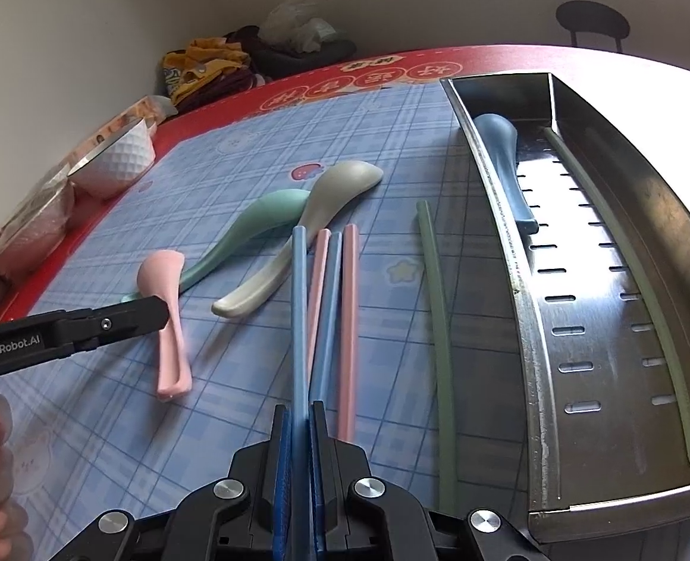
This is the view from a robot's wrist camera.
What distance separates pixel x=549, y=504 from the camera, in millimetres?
approximately 56 mm
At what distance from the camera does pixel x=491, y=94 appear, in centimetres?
approximately 24.2 cm
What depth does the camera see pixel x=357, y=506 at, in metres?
approximately 0.070 m
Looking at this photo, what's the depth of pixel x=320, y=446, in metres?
approximately 0.092 m
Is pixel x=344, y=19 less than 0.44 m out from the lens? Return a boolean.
false
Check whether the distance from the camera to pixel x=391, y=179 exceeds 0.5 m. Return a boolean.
false
